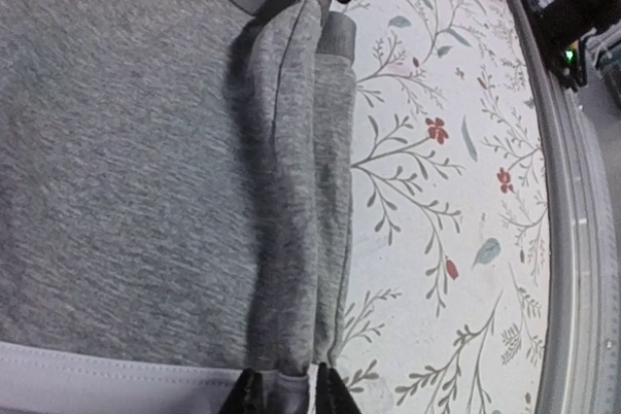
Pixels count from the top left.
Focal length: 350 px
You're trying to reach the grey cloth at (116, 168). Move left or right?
left
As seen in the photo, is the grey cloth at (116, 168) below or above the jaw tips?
above
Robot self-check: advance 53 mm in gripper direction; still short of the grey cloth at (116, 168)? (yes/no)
no
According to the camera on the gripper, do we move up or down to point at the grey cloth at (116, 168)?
up
